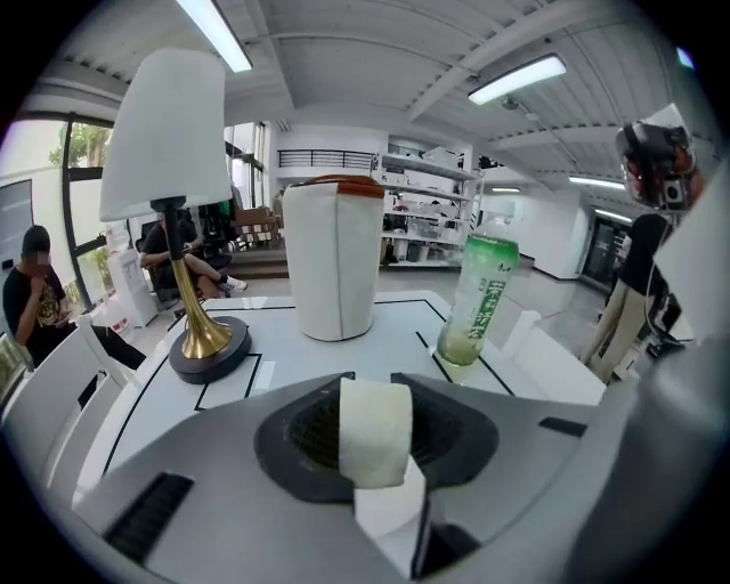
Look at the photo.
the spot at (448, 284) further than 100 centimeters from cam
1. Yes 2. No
1
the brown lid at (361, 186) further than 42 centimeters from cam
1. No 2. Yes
1
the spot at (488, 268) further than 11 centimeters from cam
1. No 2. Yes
2
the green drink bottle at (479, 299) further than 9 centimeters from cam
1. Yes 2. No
1
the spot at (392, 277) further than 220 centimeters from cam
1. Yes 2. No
1
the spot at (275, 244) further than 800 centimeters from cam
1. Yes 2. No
2
